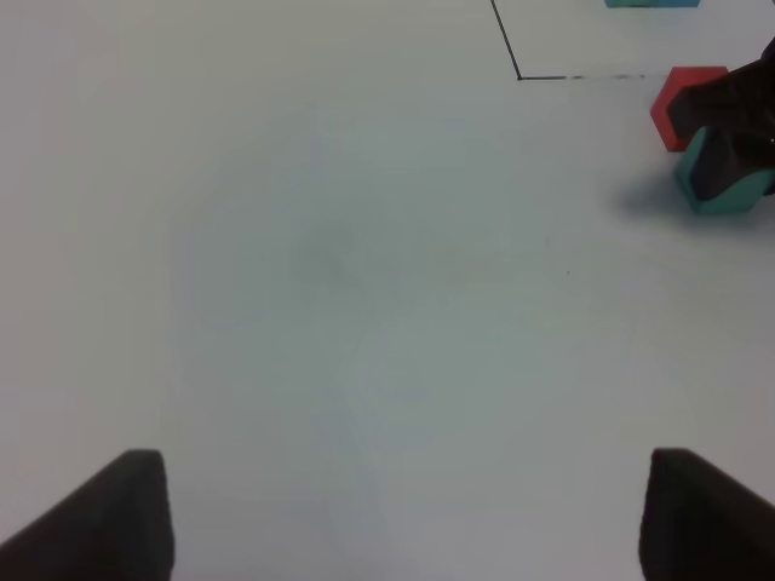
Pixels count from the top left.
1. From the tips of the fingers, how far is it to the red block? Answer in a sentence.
The gap from the gripper tips to the red block is around 44.4 cm.
